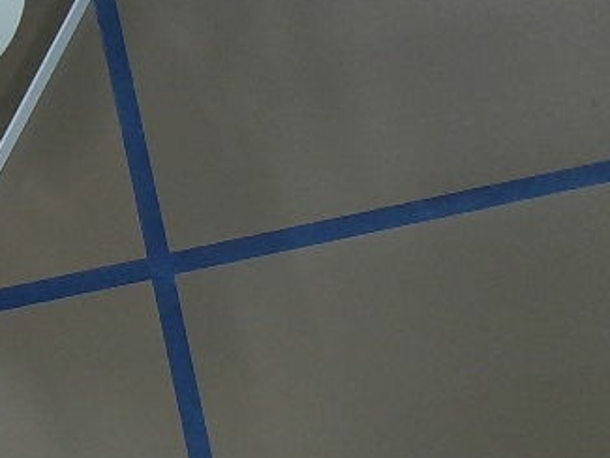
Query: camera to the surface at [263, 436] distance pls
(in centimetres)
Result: 37.0 centimetres
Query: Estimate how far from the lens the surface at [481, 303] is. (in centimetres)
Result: 39.3 centimetres
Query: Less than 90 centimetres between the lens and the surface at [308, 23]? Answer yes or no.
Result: Yes
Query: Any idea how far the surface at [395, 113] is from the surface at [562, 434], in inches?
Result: 6.2 inches
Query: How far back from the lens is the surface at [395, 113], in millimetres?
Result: 406 millimetres
